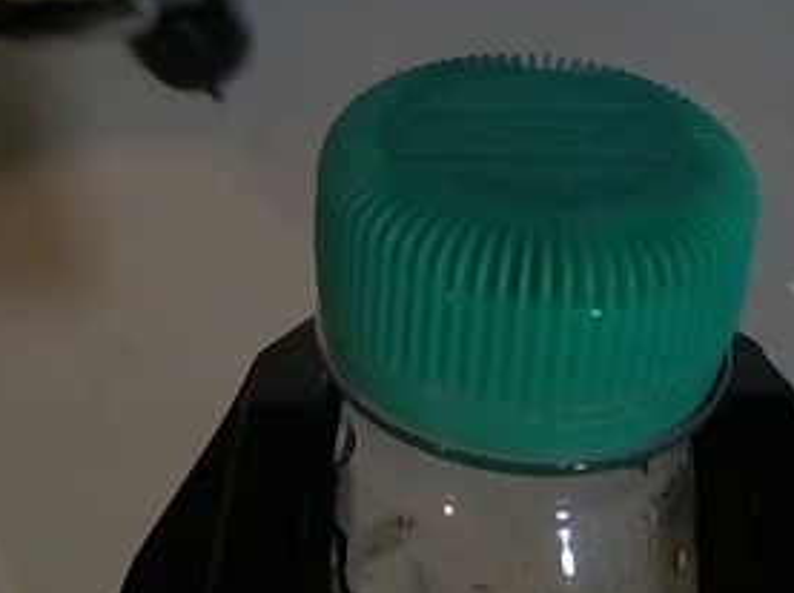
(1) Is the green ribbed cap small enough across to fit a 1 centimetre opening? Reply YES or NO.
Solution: NO.
